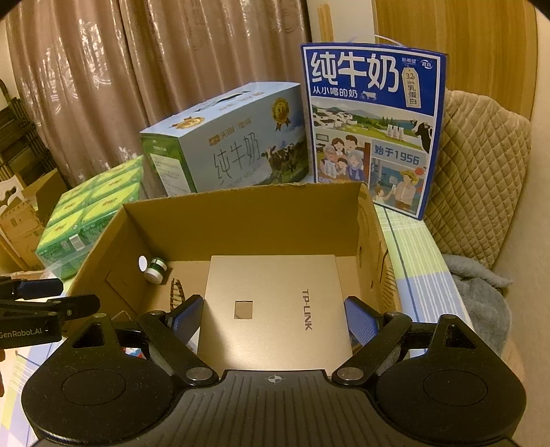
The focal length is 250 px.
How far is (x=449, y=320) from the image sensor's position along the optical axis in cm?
7.3

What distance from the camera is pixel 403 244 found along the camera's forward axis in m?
0.365

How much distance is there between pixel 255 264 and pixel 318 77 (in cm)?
34.1

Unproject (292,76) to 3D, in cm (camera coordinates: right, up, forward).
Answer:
(8.9, 80.8, 110.1)

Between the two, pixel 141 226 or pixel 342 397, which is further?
pixel 141 226

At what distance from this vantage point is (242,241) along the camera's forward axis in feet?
1.169

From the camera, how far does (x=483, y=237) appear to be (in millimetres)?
526

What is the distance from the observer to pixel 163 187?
402mm

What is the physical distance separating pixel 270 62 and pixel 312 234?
106.6cm

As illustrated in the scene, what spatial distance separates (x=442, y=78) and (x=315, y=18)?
32.36 inches

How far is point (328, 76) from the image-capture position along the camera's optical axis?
33.5 cm

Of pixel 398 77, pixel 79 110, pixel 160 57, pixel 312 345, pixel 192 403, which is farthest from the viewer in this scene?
pixel 79 110

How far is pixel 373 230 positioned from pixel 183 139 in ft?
0.785

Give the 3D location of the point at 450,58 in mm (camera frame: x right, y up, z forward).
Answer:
(347, 354, 323)

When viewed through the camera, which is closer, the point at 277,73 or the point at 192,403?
the point at 192,403

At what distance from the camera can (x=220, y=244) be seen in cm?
36.5

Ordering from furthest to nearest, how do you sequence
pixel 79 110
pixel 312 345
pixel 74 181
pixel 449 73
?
1. pixel 74 181
2. pixel 79 110
3. pixel 449 73
4. pixel 312 345

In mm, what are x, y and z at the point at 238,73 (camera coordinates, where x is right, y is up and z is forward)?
(-172, 785, 1036)

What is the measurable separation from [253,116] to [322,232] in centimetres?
20.2

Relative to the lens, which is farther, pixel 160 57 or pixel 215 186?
pixel 160 57

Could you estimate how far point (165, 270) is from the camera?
37.5 cm

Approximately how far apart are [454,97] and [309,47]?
299mm

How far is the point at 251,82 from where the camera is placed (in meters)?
1.055
